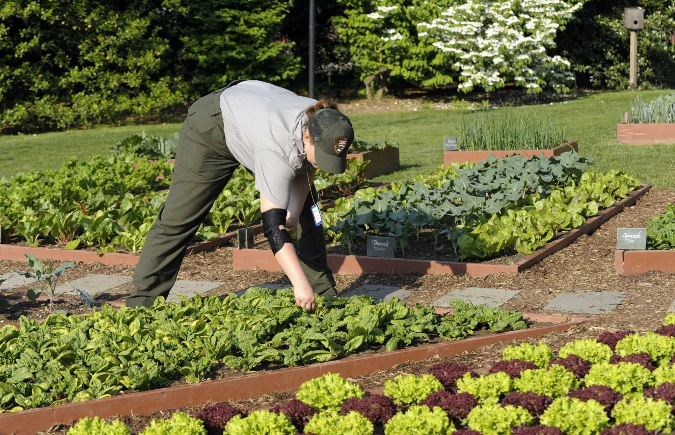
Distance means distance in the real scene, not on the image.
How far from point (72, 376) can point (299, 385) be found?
3.22ft

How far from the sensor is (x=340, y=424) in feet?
8.91

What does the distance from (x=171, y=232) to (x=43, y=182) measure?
4.71 m

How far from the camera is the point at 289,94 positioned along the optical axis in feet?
12.8

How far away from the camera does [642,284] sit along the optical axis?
4961mm

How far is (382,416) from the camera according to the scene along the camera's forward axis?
2914 millimetres

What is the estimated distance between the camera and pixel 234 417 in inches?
109

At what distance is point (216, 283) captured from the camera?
559 cm

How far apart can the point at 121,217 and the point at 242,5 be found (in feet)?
43.4

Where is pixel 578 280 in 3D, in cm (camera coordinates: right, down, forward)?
(164, 43, 518)

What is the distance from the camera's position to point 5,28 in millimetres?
16047

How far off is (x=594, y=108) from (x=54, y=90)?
11831mm

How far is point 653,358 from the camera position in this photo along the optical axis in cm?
334

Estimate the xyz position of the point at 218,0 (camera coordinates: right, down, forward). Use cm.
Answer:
(-281, -511, 1794)

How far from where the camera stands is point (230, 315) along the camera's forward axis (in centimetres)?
383

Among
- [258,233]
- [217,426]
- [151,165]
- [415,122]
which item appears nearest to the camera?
[217,426]

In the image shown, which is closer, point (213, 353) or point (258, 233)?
point (213, 353)

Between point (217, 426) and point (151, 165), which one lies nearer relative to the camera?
point (217, 426)

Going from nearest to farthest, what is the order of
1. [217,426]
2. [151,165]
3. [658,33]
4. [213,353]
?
[217,426]
[213,353]
[151,165]
[658,33]

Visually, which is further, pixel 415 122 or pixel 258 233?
pixel 415 122

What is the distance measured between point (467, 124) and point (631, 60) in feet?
39.4

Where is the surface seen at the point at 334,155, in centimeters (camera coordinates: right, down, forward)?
(-1, -28, 344)

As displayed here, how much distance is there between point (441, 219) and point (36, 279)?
3.12 m
